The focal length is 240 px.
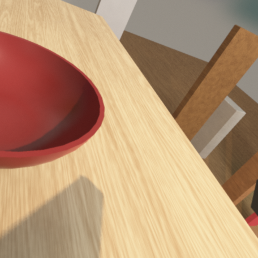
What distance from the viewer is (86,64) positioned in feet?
0.886

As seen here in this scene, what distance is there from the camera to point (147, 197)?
0.502 feet

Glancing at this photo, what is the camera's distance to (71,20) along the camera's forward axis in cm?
37.5

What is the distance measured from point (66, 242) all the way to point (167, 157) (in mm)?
112

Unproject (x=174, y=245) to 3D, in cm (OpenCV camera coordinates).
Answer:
(2.5, 6.3, 13.5)

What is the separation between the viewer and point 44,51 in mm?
174

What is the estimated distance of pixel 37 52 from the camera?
17.4 centimetres

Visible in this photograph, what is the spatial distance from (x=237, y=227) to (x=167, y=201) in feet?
0.179

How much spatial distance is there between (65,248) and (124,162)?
0.244 ft

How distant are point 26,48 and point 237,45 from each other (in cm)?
149.7

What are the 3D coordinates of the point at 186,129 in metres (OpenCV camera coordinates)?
(0.418, 0.006, 1.800)

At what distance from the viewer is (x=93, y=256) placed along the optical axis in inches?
4.26

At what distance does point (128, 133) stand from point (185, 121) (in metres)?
1.587

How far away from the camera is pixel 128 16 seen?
1.562 meters

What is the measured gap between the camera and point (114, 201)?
13.8 cm

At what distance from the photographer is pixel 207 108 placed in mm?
1711

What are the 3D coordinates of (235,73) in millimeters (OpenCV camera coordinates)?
(657, -347, 1570)

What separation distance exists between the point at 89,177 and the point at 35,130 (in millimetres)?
45
